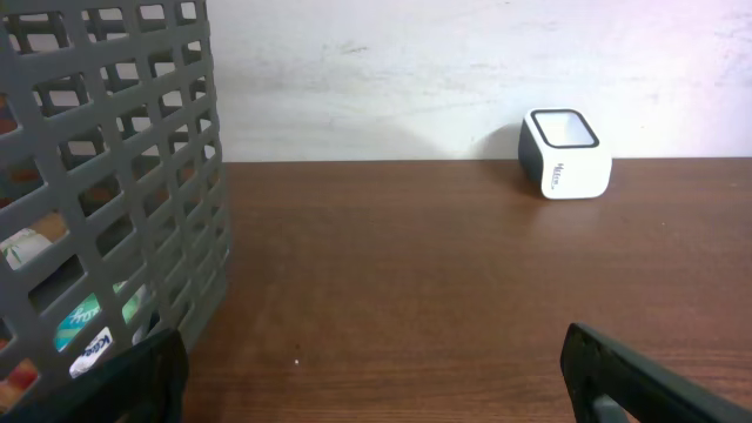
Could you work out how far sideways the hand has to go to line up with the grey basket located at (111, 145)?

Best guess: 12.1 centimetres left.

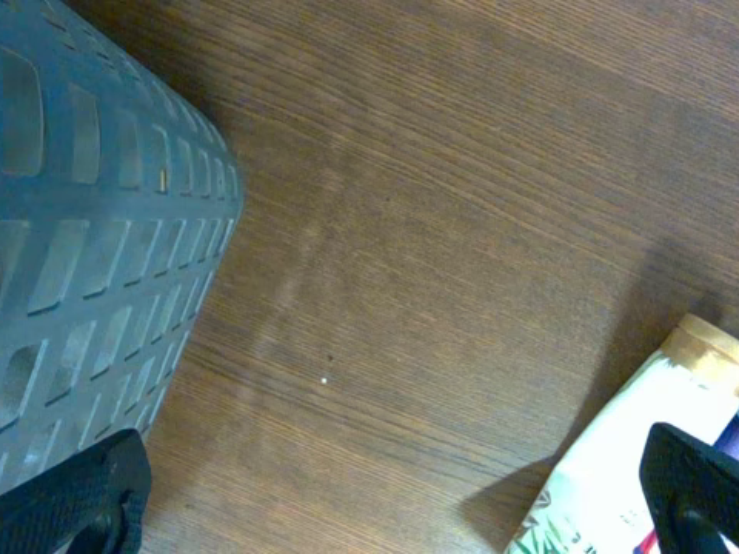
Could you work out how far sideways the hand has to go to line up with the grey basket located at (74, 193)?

Best guess: 8.1 centimetres left.

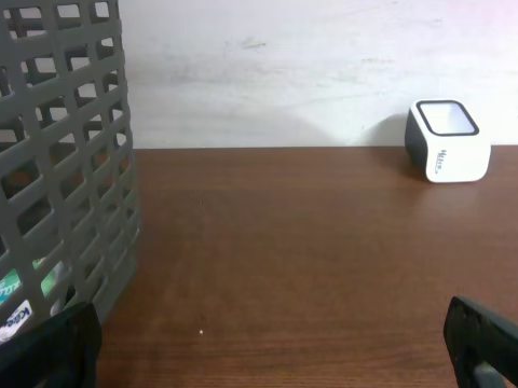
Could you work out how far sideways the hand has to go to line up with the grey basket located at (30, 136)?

Best guess: 12.2 centimetres left.

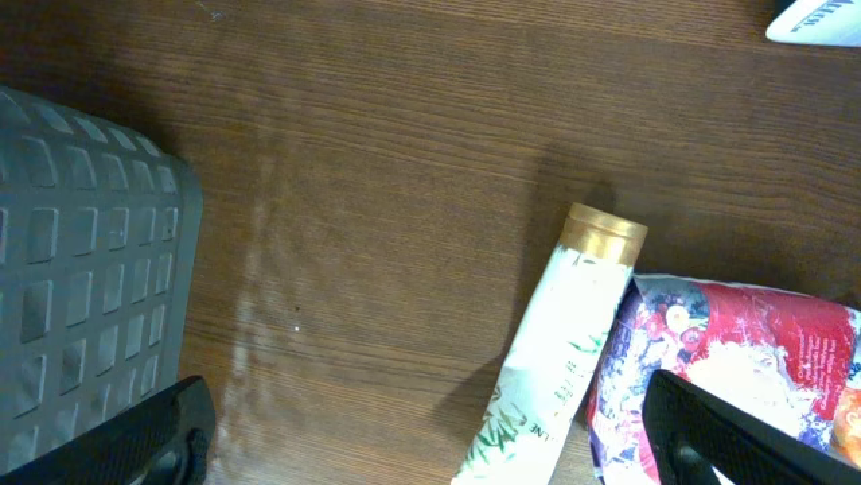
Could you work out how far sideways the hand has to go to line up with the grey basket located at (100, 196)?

Best guess: 16.9 centimetres left.

